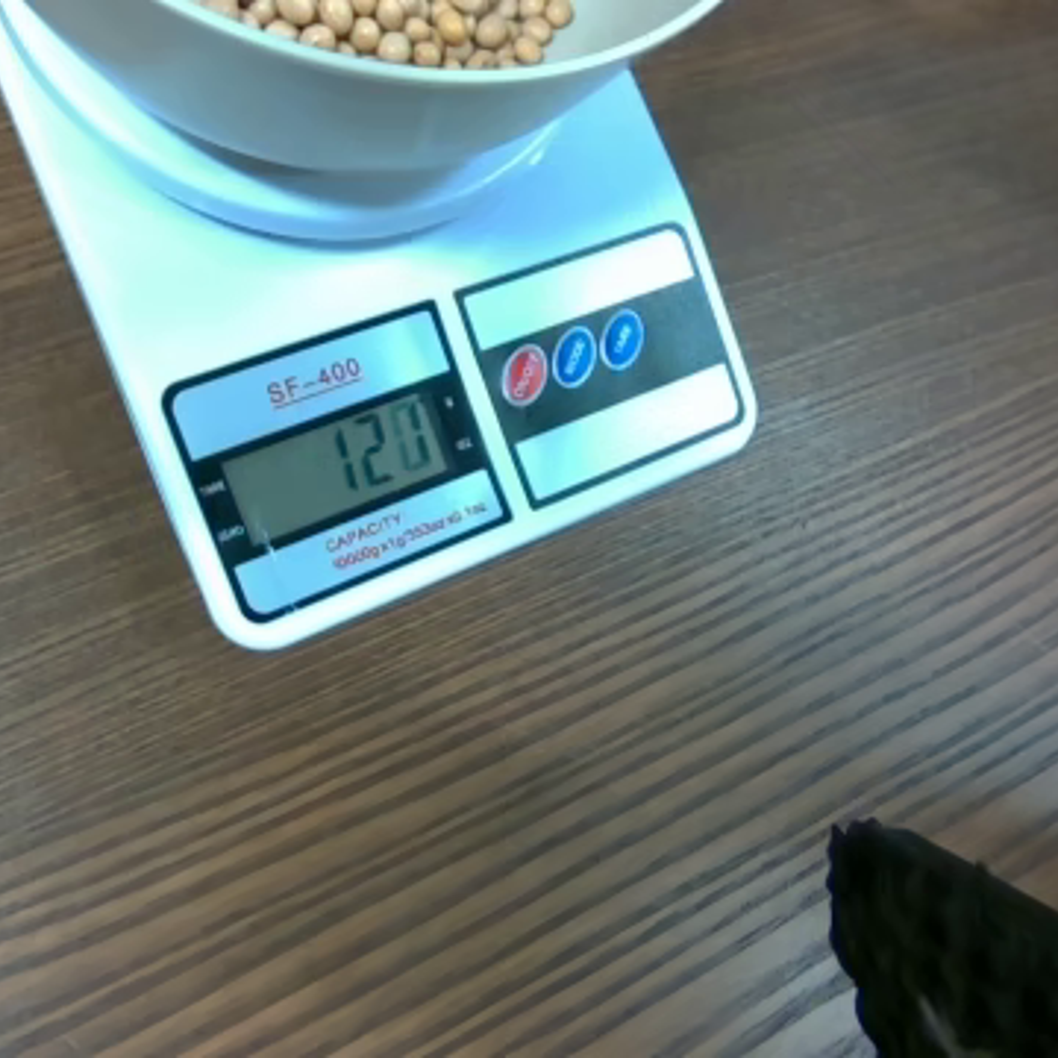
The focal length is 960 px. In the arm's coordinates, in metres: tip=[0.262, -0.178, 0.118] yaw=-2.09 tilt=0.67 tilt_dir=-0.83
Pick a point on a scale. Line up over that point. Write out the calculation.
Scale: pixel (427, 362)
Going straight down, the gripper lands at: (275, 775)
Error right in the image ≈ 0.029 m
Error up in the image ≈ 0.095 m
Image right, in the arm's axes = (cos(yaw), sin(yaw)) = (cos(-2.09), sin(-2.09)) = (-0.496, -0.868)
Image up, in the arm's axes = (-sin(yaw), cos(yaw)) = (0.868, -0.496)
Move = error right × image right + error up × image up = 0.029 × (-0.496, -0.868) + 0.095 × (0.868, -0.496) = (0.068, -0.072) m
Target = tip + move = (0.262, -0.178) + (0.068, -0.072) = (0.330, -0.250) m
Length of the move = √(0.068² + (-0.072)²) = 0.099 m
Lined up before moving (within 0.02 m)? 0.099 ≥ 0.02, so no
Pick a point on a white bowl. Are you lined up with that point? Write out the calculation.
White bowl: pixel (310, 107)
Going straight down, the gripper lands at: (275, 775)
Error right in the image ≈ -0.008 m (as if seen from straight overhead; perspective puts the point's pixel right of the landing spot)
Error up in the image ≈ 0.109 m
Image right, in the arm's axes = (cos(yaw), sin(yaw)) = (cos(-2.09), sin(-2.09)) = (-0.496, -0.868)
Image up, in the arm's axes = (-sin(yaw), cos(yaw)) = (0.868, -0.496)
Move = error right × image right + error up × image up = -0.008 × (-0.496, -0.868) + 0.109 × (0.868, -0.496) = (0.099, -0.047) m
Target = tip + move = (0.262, -0.178) + (0.099, -0.047) = (0.361, -0.225) m
Length of the move = √(0.099² + (-0.047)²) = 0.110 m
Lined up (within 0.02 m)? 0.110 ≥ 0.02, so no
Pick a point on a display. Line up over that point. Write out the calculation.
Display: pixel (362, 456)
Going straight down, the gripper lands at: (275, 775)
Error right in the image ≈ 0.014 m
Error up in the image ≈ 0.072 m
Image right, in the arm's axes = (cos(yaw), sin(yaw)) = (cos(-2.09), sin(-2.09)) = (-0.496, -0.868)
Image up, in the arm's axes = (-sin(yaw), cos(yaw)) = (0.868, -0.496)
Move = error right × image right + error up × image up = 0.014 × (-0.496, -0.868) + 0.072 × (0.868, -0.496) = (0.056, -0.048) m
Target = tip + move = (0.262, -0.178) + (0.056, -0.048) = (0.318, -0.226) m
Length of the move = √(0.056² + (-0.048)²) = 0.074 m
Lined up before moving (within 0.02 m)? 0.074 ≥ 0.02, so no
